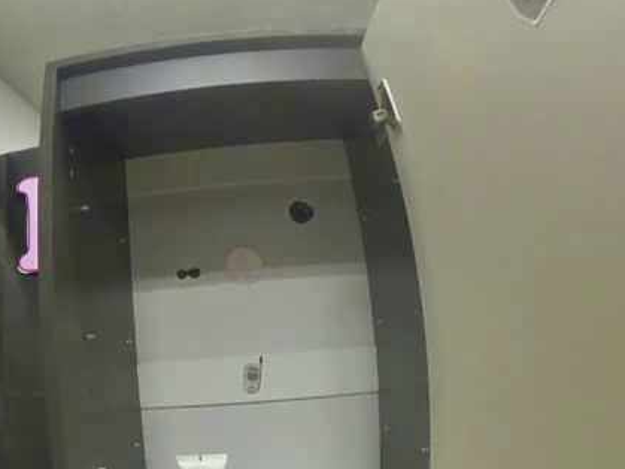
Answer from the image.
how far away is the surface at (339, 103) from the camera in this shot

63.0 centimetres, roughly.

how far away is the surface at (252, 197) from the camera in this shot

76.5 centimetres, roughly.

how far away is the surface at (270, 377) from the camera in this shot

65.5 centimetres, roughly.

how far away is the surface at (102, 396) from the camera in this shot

46.7 centimetres, roughly.

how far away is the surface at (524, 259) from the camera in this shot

29.5 centimetres, roughly.

